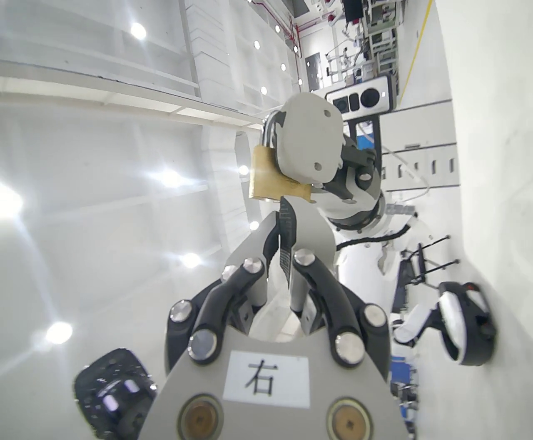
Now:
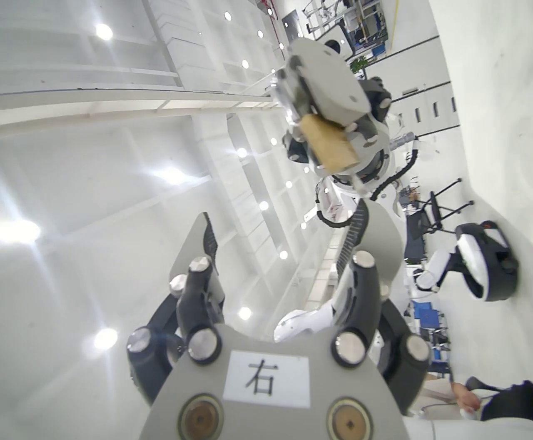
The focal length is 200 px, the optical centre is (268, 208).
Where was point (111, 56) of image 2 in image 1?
[139, 54]
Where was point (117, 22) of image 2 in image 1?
[153, 25]
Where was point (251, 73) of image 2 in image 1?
[267, 99]
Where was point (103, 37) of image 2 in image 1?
[136, 35]
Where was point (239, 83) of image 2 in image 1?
[254, 106]
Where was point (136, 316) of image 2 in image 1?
[98, 315]
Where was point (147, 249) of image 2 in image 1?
[127, 247]
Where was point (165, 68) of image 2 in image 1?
[188, 78]
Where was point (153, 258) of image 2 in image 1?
[130, 257]
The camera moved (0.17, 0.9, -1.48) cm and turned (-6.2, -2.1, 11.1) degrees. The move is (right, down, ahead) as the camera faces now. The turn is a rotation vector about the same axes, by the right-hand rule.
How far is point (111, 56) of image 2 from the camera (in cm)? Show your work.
Same point in image 1: (139, 54)
Lens distortion: too large to triangulate
Estimated depth: about 283.8 cm
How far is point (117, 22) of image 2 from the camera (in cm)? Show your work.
Same point in image 1: (153, 25)
Lens distortion: too large to triangulate
Estimated depth: about 290.1 cm
